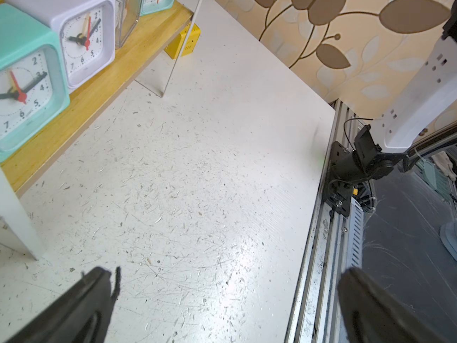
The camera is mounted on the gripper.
The depth of the mint near 7,81 is 5 inches.
The horizontal and vertical correction to target the mint near 7,81 is 5 inches left and 2 inches up.
